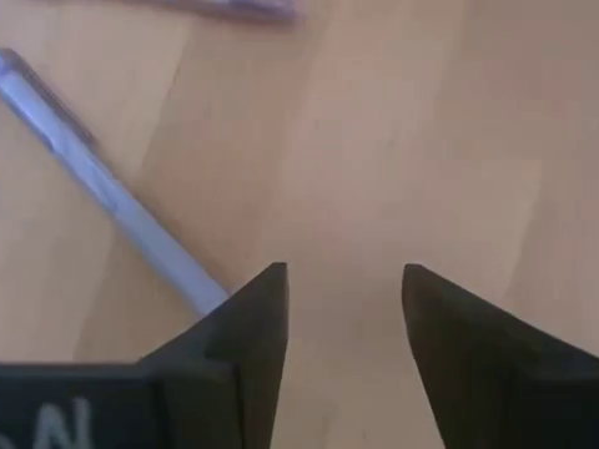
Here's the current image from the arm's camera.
Find the depth of the lavender pen at 90,175. Roughly is fine.
=> Around 5 inches.
How far is the lavender pen at 90,175 from the point at 402,142? Roughly is fine.
=> About 4 inches, straight-line.
What's the straight distance from the point at 361,302 over to the point at 409,418? Roughly is fine.
=> Approximately 2 inches.
How far off is the point at 361,302 from whoever took this picture? Roughly is fine.
=> I'd estimate 6 inches.
I want to know how far the point at 404,408 is from the camera. Roughly is fine.
=> The depth is 6 inches.
What depth does the camera see the point at 597,116 at? Roughly is fine.
=> Close to 6 inches.
